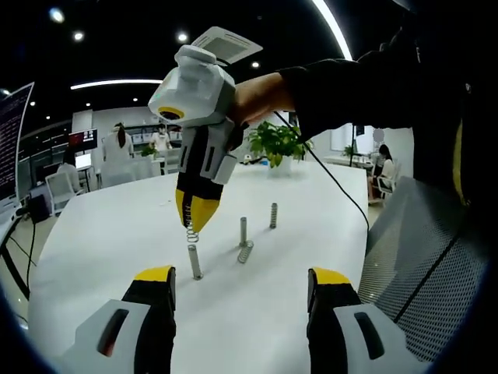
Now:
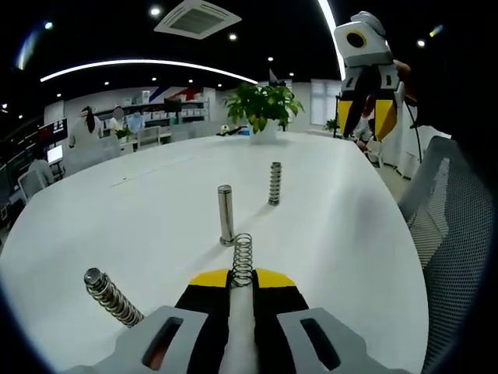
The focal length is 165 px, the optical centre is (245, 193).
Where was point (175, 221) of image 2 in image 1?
[214, 233]
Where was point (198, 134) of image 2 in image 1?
hidden
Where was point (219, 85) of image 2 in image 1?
hidden
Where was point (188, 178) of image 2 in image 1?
[219, 207]
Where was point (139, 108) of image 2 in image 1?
[166, 127]
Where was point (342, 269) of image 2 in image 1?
[299, 263]
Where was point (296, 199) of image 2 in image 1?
[288, 225]
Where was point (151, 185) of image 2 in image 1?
hidden
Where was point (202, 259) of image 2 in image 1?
[229, 252]
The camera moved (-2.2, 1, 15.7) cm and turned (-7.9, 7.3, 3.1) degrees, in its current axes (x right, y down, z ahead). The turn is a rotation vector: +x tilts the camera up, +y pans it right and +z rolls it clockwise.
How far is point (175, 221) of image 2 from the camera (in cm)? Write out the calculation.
In image 1: (214, 233)
Lens distortion: too large to triangulate
Estimated depth ≈ 19.2 cm
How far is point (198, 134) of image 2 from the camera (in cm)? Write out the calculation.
In image 1: hidden, so can't triangulate
Estimated depth ≈ 175.6 cm
